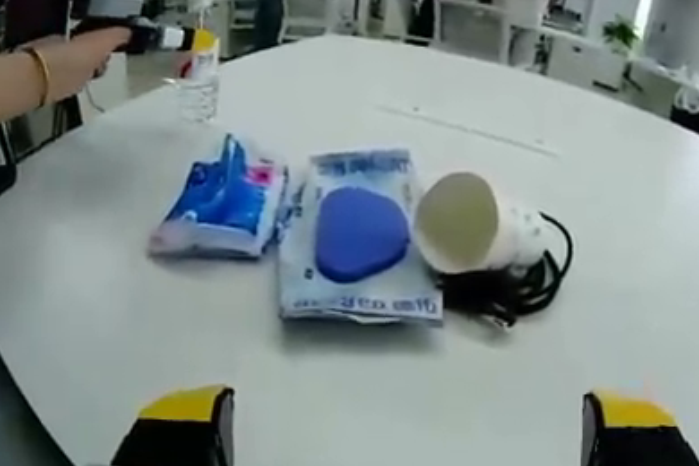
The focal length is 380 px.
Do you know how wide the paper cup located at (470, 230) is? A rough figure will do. 6 cm
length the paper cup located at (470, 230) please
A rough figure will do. 9 cm
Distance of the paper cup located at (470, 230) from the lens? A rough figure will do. 24 cm
